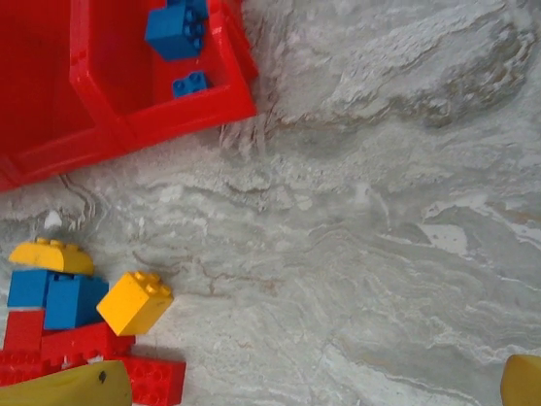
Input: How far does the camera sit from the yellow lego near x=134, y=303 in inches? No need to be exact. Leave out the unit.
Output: 11
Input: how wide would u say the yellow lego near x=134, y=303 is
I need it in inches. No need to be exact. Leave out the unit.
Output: 2
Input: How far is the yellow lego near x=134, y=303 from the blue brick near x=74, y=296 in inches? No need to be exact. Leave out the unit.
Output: 2
